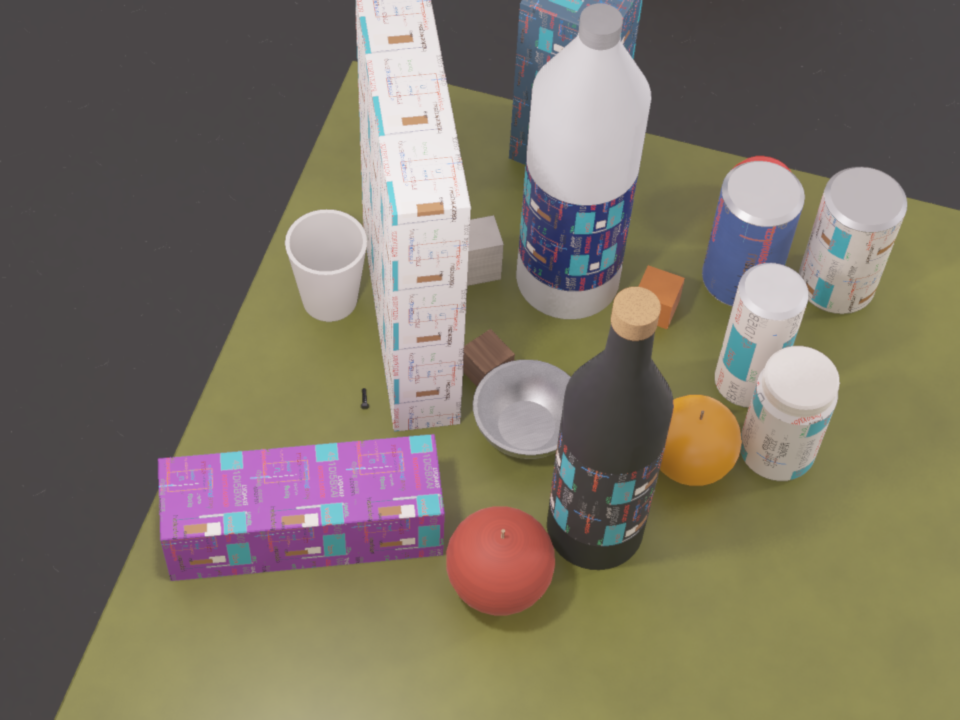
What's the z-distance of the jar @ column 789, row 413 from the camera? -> 1.33 metres
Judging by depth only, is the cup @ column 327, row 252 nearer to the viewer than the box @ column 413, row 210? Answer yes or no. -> No
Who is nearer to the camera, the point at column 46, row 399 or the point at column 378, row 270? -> The point at column 378, row 270
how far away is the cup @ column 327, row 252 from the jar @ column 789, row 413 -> 0.41 metres
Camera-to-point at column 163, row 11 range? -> 2.85 metres
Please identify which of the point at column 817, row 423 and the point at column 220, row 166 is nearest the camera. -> The point at column 817, row 423
